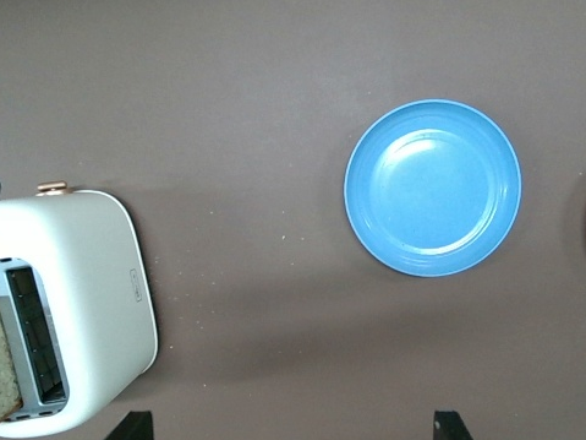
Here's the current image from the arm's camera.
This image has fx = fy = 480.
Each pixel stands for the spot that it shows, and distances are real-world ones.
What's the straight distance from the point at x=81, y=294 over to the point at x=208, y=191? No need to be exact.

approx. 190 mm

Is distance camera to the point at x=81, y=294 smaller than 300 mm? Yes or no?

no

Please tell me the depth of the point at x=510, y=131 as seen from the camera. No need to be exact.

approx. 534 mm

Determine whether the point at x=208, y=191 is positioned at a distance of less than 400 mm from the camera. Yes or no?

no

